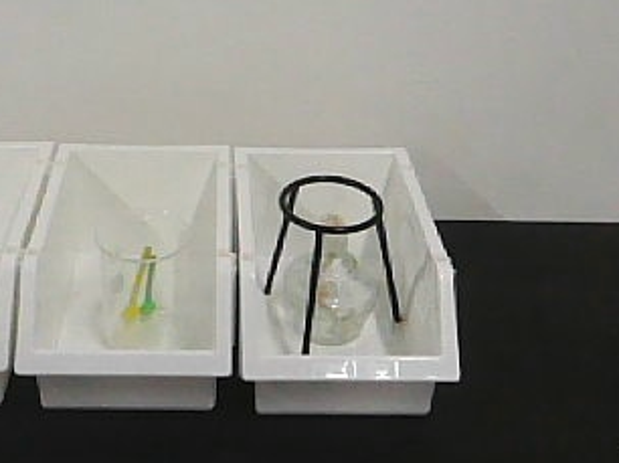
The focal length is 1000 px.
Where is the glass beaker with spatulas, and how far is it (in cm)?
(140, 290), 81.6 cm
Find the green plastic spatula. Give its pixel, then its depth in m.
(148, 306), 0.824 m
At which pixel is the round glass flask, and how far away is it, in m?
(346, 263), 0.814 m
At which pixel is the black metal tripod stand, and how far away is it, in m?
(346, 178), 0.883 m
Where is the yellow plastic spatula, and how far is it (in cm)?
(134, 308), 82.2 cm
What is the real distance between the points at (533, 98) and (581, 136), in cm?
6.7
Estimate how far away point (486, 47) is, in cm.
91.1
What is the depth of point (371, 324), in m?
0.835
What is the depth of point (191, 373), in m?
0.713
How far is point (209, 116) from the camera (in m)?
0.950
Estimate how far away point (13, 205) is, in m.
0.907
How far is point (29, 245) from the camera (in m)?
0.751
